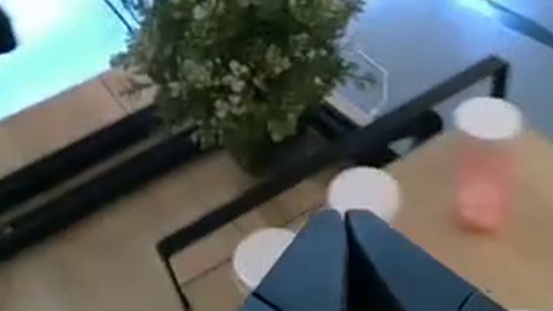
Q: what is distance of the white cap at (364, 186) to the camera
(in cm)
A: 24.7 cm
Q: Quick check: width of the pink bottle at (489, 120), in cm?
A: 2.2 cm
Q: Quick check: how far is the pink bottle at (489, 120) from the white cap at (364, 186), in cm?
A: 6.2 cm
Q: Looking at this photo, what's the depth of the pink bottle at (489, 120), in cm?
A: 26.6 cm
